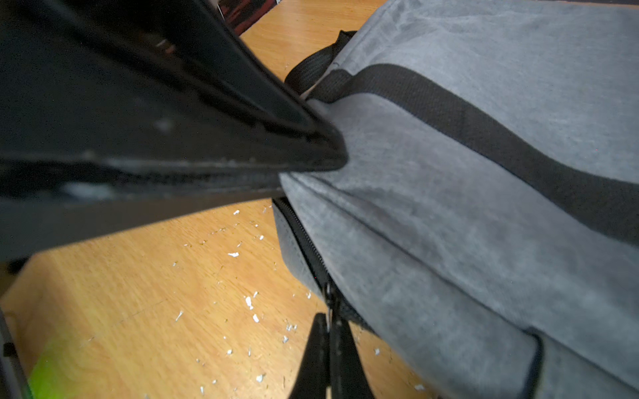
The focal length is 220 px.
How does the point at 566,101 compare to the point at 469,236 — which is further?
the point at 566,101

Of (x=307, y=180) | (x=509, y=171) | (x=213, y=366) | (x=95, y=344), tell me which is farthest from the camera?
(x=95, y=344)

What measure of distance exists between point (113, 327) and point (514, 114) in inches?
14.82

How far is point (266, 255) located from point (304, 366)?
16.5 cm

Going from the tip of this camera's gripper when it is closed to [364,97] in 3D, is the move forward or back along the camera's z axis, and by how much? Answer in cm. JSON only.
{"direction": "forward", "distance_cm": 2.0}

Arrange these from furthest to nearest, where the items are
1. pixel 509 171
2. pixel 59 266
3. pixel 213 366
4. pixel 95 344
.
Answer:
1. pixel 59 266
2. pixel 95 344
3. pixel 213 366
4. pixel 509 171

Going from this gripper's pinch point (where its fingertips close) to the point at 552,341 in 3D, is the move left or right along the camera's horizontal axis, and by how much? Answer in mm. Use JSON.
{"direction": "right", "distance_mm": 77}

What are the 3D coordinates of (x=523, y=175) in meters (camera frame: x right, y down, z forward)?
(0.103, -0.011, 0.113)

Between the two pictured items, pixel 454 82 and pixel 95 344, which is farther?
pixel 95 344

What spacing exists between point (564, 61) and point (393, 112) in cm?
15.3

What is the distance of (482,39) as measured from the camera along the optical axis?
0.17 metres

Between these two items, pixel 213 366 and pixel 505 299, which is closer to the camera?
pixel 505 299

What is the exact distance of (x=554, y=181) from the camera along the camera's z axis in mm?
116

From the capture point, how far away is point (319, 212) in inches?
3.06

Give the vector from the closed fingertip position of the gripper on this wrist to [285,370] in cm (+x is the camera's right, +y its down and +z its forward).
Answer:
(-2.7, 7.6, 8.1)

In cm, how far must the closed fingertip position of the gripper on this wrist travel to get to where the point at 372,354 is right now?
10.1

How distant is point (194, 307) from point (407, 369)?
7.61 inches

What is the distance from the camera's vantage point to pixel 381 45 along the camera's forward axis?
0.509 feet

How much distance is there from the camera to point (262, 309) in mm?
202

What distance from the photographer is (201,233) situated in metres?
0.26

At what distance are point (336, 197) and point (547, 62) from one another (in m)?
0.20

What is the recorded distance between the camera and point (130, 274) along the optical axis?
249 millimetres

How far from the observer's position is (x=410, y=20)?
0.17 m

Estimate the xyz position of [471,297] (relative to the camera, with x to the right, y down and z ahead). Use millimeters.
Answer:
(53, 32, 78)

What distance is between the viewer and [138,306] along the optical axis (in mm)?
229

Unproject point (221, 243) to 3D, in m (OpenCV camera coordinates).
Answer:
(-0.107, 0.046, 0.244)

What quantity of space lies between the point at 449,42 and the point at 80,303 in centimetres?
42.0
